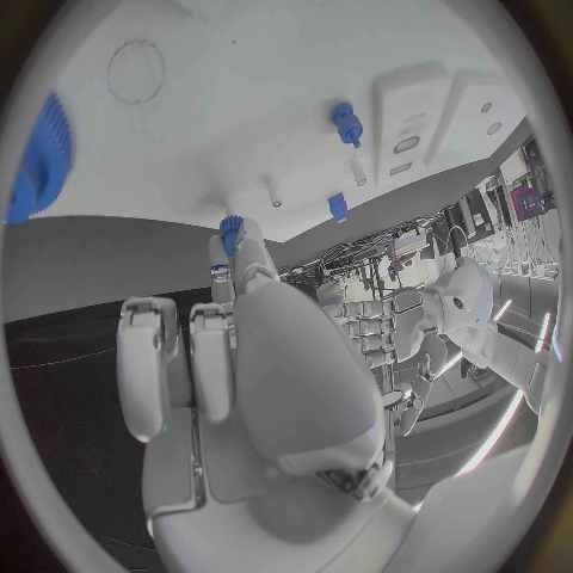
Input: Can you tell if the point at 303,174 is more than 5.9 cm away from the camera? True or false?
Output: True
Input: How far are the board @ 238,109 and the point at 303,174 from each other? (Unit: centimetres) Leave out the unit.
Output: 7.7
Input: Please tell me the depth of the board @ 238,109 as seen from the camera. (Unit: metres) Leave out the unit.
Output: 0.058
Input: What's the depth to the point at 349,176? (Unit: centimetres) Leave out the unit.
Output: 13.9
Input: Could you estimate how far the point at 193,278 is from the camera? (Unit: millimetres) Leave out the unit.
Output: 335
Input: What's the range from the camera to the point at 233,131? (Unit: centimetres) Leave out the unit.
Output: 6.9
